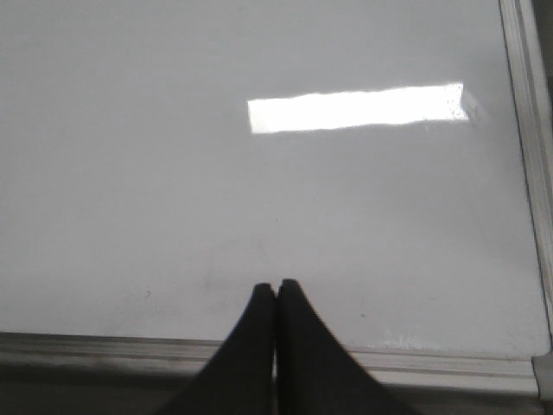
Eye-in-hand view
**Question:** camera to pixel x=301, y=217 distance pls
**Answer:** about 25.7 cm

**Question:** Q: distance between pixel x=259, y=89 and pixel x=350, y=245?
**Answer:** about 12.4 cm

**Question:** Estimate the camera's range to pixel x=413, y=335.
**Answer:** about 22.7 cm

